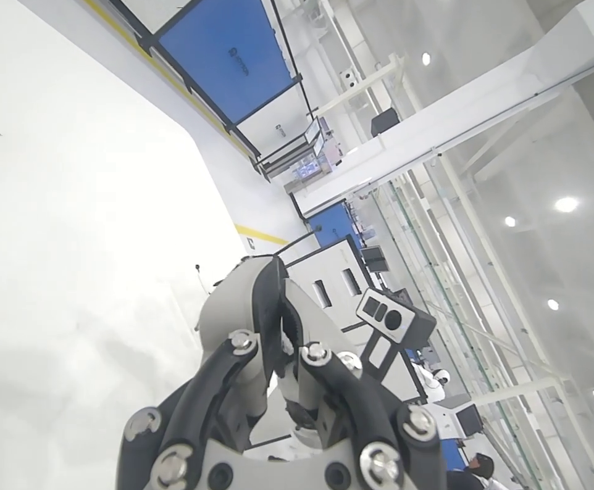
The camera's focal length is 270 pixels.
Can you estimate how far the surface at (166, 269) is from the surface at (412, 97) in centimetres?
461
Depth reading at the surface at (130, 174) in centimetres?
36
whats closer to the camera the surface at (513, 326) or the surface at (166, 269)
surface at (166, 269)
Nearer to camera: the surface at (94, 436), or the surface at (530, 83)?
surface at (94, 436)
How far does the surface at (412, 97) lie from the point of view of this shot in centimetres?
411
